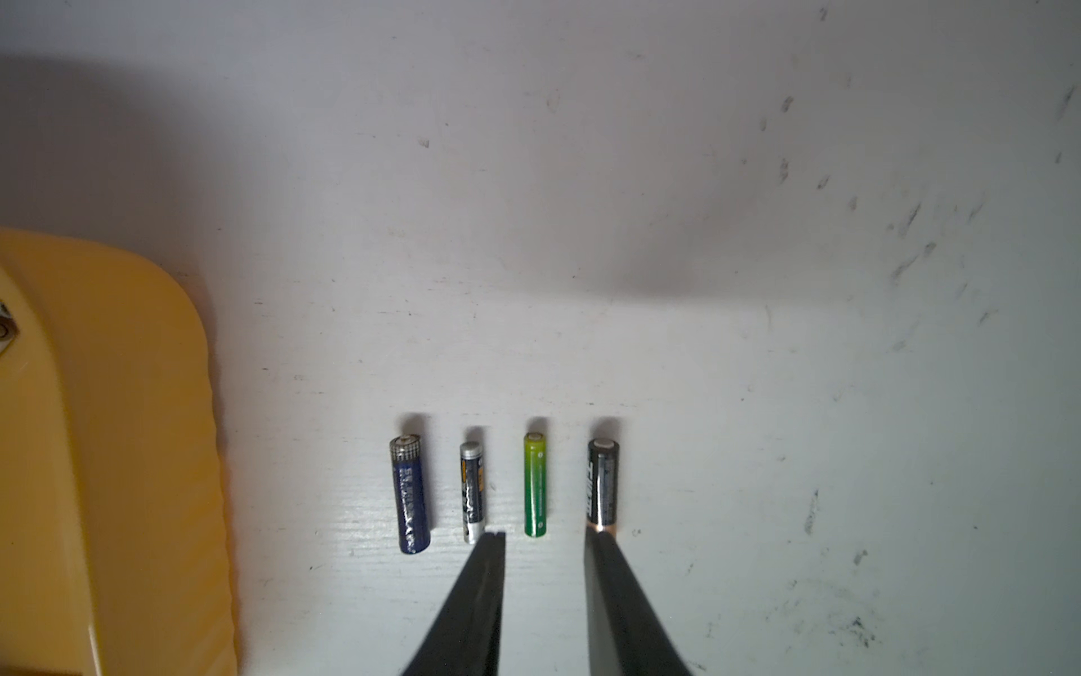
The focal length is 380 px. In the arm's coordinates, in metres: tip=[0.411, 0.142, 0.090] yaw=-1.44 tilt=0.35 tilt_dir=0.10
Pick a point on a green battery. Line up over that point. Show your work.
Green battery: at (535, 440)
Going straight down, the gripper lands at: (539, 441)
Error right in the image ≈ -0.002 m
Error up in the image ≈ 0.000 m
Image right, in the arm's axes = (cos(yaw), sin(yaw)) = (cos(-1.44), sin(-1.44)) = (0.130, -0.991)
Image up, in the arm's axes = (-sin(yaw), cos(yaw)) = (0.991, 0.130)
Move = error right × image right + error up × image up = -0.002 × (0.130, -0.991) + 0.000 × (0.991, 0.130) = (0.000, 0.002) m
New position = tip + move = (0.411, 0.142) + (0.000, 0.002) = (0.411, 0.144) m
Distance to move = √(0.000² + 0.002²) = 0.002 m
Already lined up (within 0.02 m)? 0.002 < 0.02, so yes
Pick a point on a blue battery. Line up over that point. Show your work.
Blue battery: at (414, 536)
Going straight down, the gripper lands at: (539, 441)
Error right in the image ≈ -0.054 m
Error up in the image ≈ -0.039 m
Image right, in the arm's axes = (cos(yaw), sin(yaw)) = (cos(-1.44), sin(-1.44)) = (0.130, -0.991)
Image up, in the arm's axes = (-sin(yaw), cos(yaw)) = (0.991, 0.130)
Move = error right × image right + error up × image up = -0.054 × (0.130, -0.991) + (-0.039) × (0.991, 0.130) = (-0.046, 0.048) m
New position = tip + move = (0.411, 0.142) + (-0.046, 0.048) = (0.365, 0.190) m
Distance to move = √((-0.046)² + 0.048²) = 0.066 m
Already lined up (within 0.02 m)? 0.066 ≥ 0.02, so no
